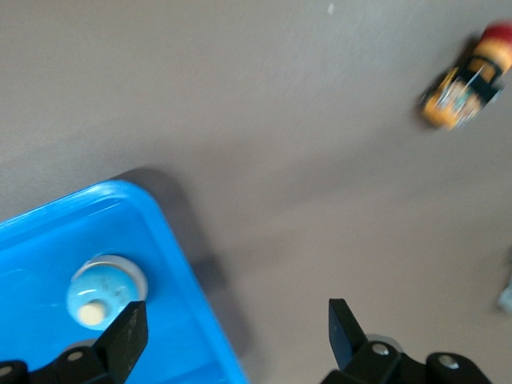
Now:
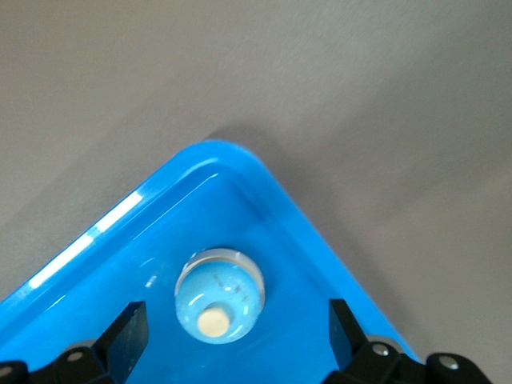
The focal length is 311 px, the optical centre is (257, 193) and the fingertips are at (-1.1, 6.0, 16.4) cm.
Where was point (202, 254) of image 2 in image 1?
[101, 257]
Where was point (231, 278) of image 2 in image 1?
[116, 283]
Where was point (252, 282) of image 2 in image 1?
[133, 289]
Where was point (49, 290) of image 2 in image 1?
out of view
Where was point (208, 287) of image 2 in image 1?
[95, 286]
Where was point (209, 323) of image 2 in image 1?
[88, 314]
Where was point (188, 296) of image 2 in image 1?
[78, 288]
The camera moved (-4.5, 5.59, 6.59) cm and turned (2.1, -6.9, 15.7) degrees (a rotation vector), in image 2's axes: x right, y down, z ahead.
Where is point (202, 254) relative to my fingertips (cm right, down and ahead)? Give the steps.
In image 1: (101, 257)
Lens distortion: small
Corrected for the turn = (101, 257) rotated by (-2.1, 6.9, -15.7) degrees = (167, 299)
Shift in y = 299 - 254 = 45 px
Pixels from centre = 299 - 193 = 106 px
Depth = (focal length * move down - pixels from centre * move ahead) / shift = (311 * 5.59 - 106 * 6.59) / 45 = (1738.49 - 698.54) / 45 = 1039.95 / 45 = 23.1 cm
Right of the camera = (x - centre x) * depth / focal length = (202 - 257) * 23.1 / 311 = -4.1 cm
Down from the camera = (y - centre y) * depth / focal length = (254 - 193) * 23.1 / 311 = 4.5 cm
From the fingertips = (right, down, depth) - fingertips = (-4.1, 4.5, 23.1) - (-1.1, 6.0, 16.4) = (-3.0, -1.5, 6.7) cm
Is that point where the fingertips would close? no
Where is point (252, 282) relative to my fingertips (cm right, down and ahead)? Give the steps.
In image 1: (133, 289)
Lens distortion: small
Corrected for the turn = (133, 289) rotated by (-2.1, 6.9, -15.7) degrees = (204, 322)
Shift in x = 204 - 252 = -48 px
Pixels from centre = 204 - 257 = -53 px
Depth = (focal length * move right - pixels from centre * move ahead) / shift = (311 * (-4.5) - (-53) * 6.59) / (-48) = (-1399.5 - (-349.27)) / (-48) = -1050.23 / (-48) = 21.9 cm
Right of the camera = (x - centre x) * depth / focal length = (252 - 257) * 21.9 / 311 = -0.4 cm
Down from the camera = (y - centre y) * depth / focal length = (282 - 193) * 21.9 / 311 = 6.3 cm
From the fingertips = (right, down, depth) - fingertips = (-0.4, 6.3, 21.9) - (-1.1, 6.0, 16.4) = (0.7, 0.3, 5.5) cm
Is that point where the fingertips would close? no
